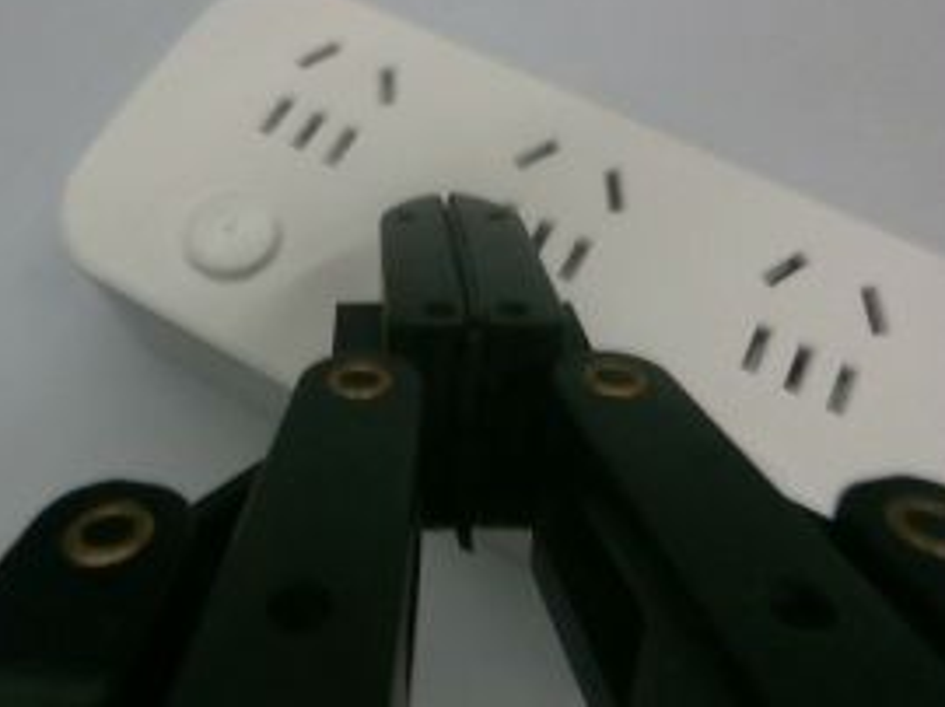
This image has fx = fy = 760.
Q1. From the middle of the image, which direction, left or right, should a sideways sweep go so that it meets the power strip on its way to the border?
A) left
B) right
A1. B) right

Q2. Does a rightward nudge carry the power strip toward the centre or away from the centre of the image?
A) toward the centre
B) away from the centre
A2. B) away from the centre

